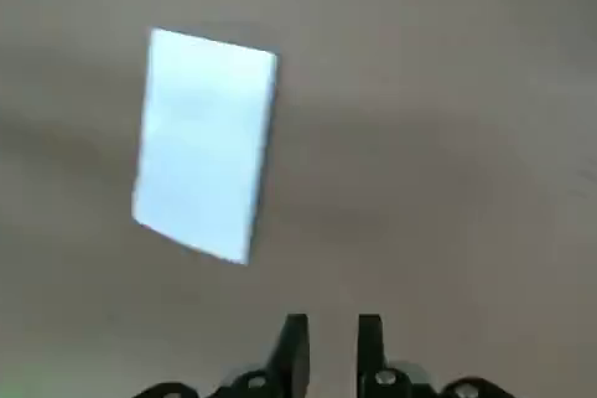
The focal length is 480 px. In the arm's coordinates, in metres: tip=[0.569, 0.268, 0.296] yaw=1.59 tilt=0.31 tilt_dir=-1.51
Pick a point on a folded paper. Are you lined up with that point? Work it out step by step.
Folded paper: pixel (204, 144)
Where the gripper would land: (450, 187)
Gap right in the image: about -0.254 m
Gap up in the image: about 0.035 m
Image right, in the arm's axes = (cos(yaw), sin(yaw)) = (cos(1.59), sin(1.59)) = (-0.019, 1.000)
Image up, in the arm's axes = (-sin(yaw), cos(yaw)) = (-1.000, -0.019)
Move = gap right * image right + gap up * image up = -0.254 * (-0.019, 1.000) + 0.035 * (-1.000, -0.019) = (-0.030, -0.255) m
Target = tip + move = (0.569, 0.268) + (-0.030, -0.255) = (0.539, 0.013) m
Length of the move = sqrt((-0.030)^2 + (-0.255)^2) = 0.257 m
Lined up (within 0.02 m)? 0.257 >= 0.02, so no
